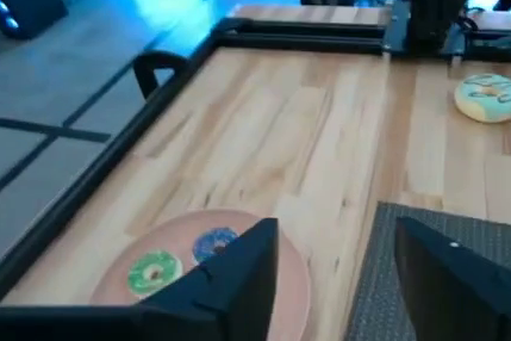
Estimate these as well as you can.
Operator: To come at the green donut near <156, 268> from its side facing the gripper, should you approach it from its left or right, in the camera's view?
Robot: right
Operator: From the camera's view, to sweep the green donut near <156, 268> away from the gripper, do you sweep to the right?
Robot: no
